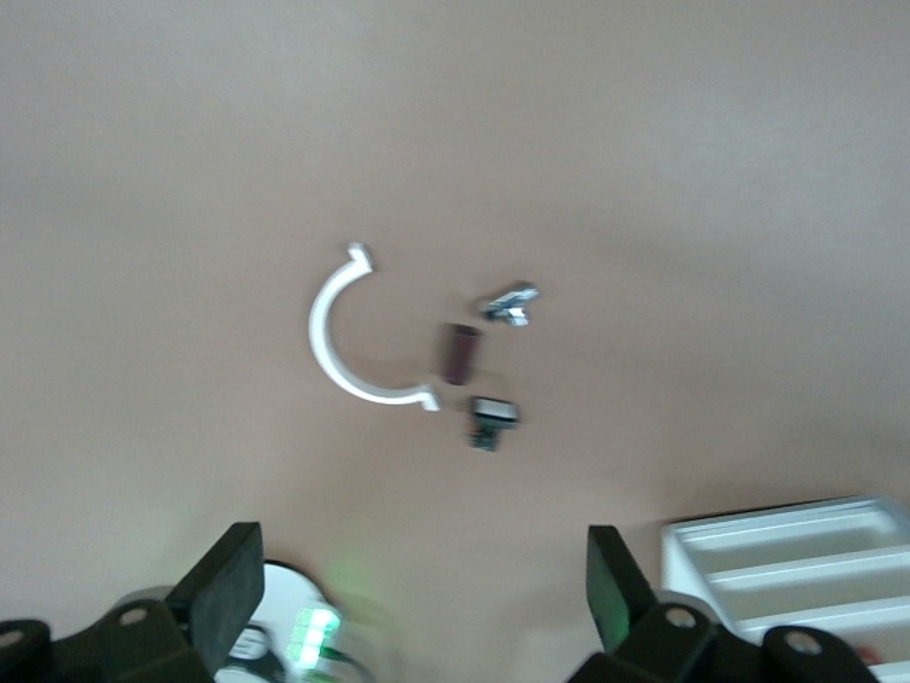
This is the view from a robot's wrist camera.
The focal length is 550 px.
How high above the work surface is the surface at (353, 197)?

about 0.0 in

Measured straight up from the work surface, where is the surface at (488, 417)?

about 1.2 in

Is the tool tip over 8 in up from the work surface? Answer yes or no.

yes

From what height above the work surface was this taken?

about 22.4 in

